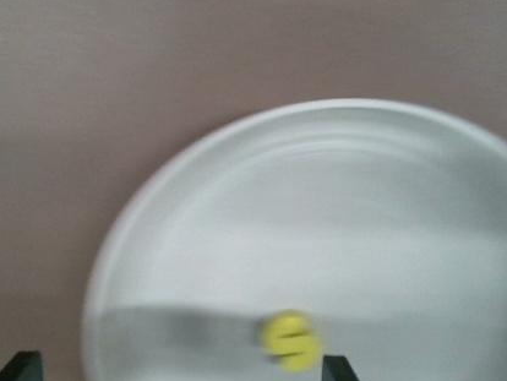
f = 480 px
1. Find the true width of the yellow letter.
The width of the yellow letter is 0.8 inches.
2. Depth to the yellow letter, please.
The camera is separated from the yellow letter by 7.9 inches.
